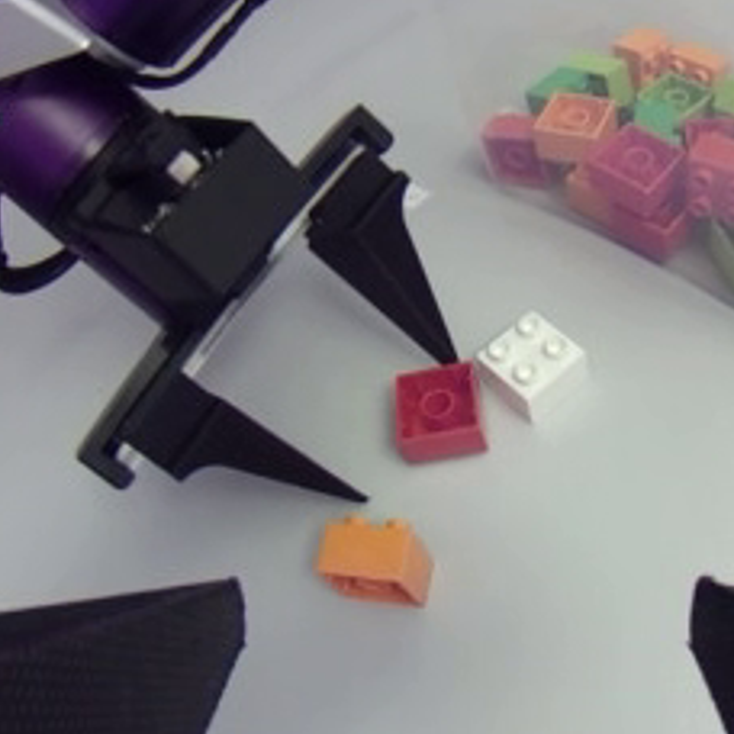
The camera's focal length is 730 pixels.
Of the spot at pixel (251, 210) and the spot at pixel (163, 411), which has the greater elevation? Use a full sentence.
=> Of the spot at pixel (251, 210) and the spot at pixel (163, 411), the spot at pixel (251, 210) is higher.
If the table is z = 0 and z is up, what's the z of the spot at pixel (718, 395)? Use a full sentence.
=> Measured up from the table, the spot at pixel (718, 395) is at 0.0 cm.
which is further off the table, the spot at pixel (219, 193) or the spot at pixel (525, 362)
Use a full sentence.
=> Of the spot at pixel (219, 193) and the spot at pixel (525, 362), the spot at pixel (219, 193) is higher.
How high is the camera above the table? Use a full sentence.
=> The lens's height over the table is 25.4 cm.
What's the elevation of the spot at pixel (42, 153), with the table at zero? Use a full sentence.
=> The spot at pixel (42, 153) is 16.4 cm above the table.
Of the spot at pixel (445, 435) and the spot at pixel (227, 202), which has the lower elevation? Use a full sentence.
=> Of the spot at pixel (445, 435) and the spot at pixel (227, 202), the spot at pixel (445, 435) is lower.
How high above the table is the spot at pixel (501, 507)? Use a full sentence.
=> Measured up from the table, the spot at pixel (501, 507) is at 0.0 cm.
